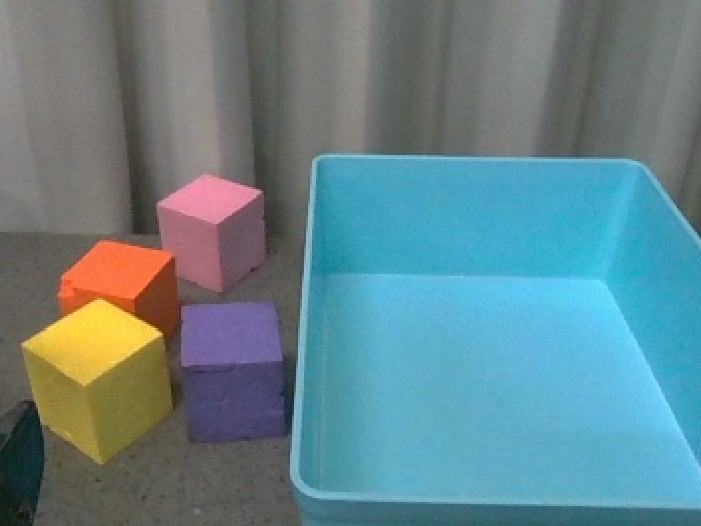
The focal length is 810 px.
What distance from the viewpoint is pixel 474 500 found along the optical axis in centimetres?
32.1

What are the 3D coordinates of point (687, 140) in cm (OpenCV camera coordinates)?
(28.0, -10.3, 68.5)

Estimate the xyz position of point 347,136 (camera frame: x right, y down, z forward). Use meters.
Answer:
(-0.003, -0.107, 0.676)

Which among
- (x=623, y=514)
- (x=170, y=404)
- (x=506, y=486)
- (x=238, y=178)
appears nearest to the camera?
(x=623, y=514)

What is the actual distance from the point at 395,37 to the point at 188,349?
32.3 cm

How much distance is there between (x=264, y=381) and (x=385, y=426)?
0.279ft

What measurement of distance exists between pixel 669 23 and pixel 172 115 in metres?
0.41

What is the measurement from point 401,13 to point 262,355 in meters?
0.32

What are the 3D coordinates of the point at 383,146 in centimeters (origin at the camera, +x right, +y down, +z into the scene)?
(2.7, -10.0, 68.5)

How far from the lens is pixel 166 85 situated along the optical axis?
647 mm

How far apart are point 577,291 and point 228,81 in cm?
31.8

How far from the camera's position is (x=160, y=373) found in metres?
0.48

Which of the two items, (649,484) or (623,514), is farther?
(649,484)

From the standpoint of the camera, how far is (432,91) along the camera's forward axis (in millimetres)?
695

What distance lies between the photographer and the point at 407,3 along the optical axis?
637 millimetres

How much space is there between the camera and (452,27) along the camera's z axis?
0.67 m

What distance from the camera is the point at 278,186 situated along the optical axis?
2.380 ft

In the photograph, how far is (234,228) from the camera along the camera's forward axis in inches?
24.11

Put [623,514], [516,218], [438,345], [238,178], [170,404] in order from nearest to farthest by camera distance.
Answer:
[623,514]
[170,404]
[438,345]
[516,218]
[238,178]

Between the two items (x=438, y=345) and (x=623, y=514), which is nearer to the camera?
(x=623, y=514)

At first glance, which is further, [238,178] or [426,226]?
[238,178]

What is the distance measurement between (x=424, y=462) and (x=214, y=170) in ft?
1.04

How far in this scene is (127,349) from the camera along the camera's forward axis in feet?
1.49
